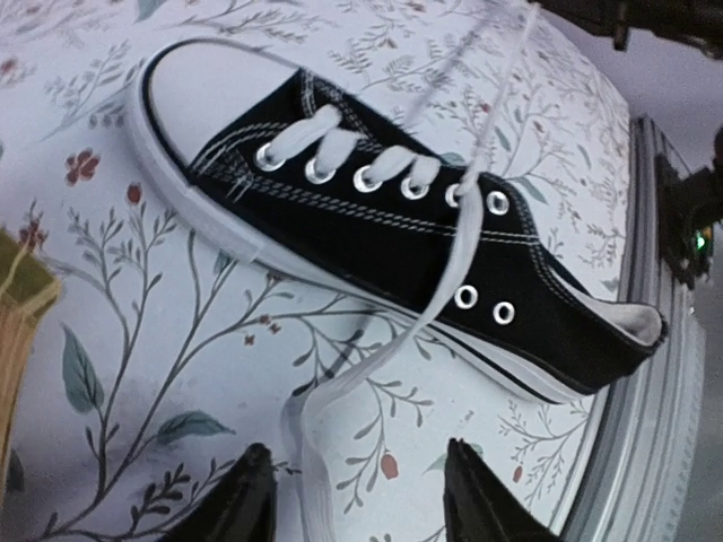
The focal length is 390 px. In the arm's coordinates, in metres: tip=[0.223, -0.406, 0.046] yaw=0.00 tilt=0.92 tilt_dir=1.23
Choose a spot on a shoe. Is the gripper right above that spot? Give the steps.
Shoe: at (285, 169)
Going straight down, the gripper lands at: (314, 449)
Offset right in the image ≈ -0.025 m
Offset up in the image ≈ 0.087 m
Image right, in the arm's axes = (cos(yaw), sin(yaw)) = (cos(0.00), sin(0.00)) = (1.000, 0.000)
Image up, in the arm's axes = (-sin(yaw), cos(yaw)) = (0.000, 1.000)
Move = offset right × image right + offset up × image up = -0.025 × (1.000, 0.000) + 0.087 × (0.000, 1.000) = (-0.025, 0.087) m
Goal = tip + move = (0.223, -0.406) + (-0.025, 0.087) = (0.198, -0.319) m
Distance to move = √((-0.025)² + 0.087²) = 0.091 m
Lined up (within 0.02 m)? 0.091 ≥ 0.02, so no
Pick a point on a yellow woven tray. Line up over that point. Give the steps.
Yellow woven tray: at (28, 287)
Going straight down, the gripper lands at: (314, 449)
Offset right in the image ≈ -0.098 m
Offset up in the image ≈ 0.038 m
Image right, in the arm's axes = (cos(yaw), sin(yaw)) = (cos(0.00), sin(0.00)) = (1.000, 0.000)
Image up, in the arm's axes = (-sin(yaw), cos(yaw)) = (0.000, 1.000)
Move = offset right × image right + offset up × image up = -0.098 × (1.000, 0.000) + 0.038 × (0.000, 1.000) = (-0.098, 0.038) m
Goal = tip + move = (0.223, -0.406) + (-0.098, 0.038) = (0.125, -0.368) m
Distance to move = √((-0.098)² + 0.038²) = 0.105 m
Already lined up (within 0.02 m)? 0.105 ≥ 0.02, so no
